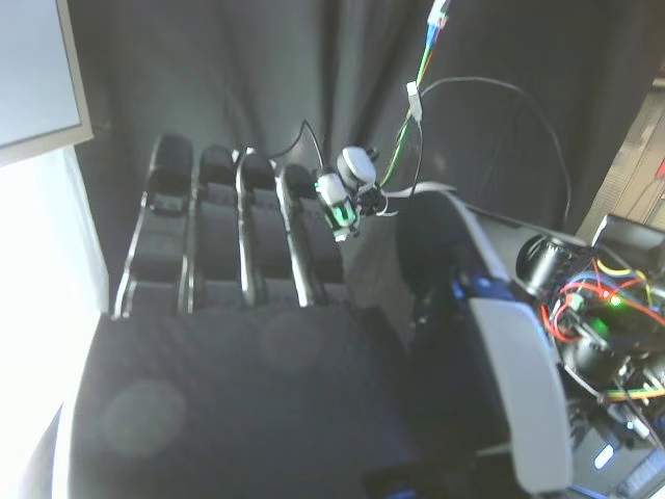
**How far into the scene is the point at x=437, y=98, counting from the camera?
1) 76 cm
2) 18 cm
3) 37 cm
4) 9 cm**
1

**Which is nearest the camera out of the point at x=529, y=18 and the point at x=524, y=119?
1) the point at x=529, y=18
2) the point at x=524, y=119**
1

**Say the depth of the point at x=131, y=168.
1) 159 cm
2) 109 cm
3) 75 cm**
3

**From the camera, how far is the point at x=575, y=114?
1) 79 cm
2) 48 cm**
1

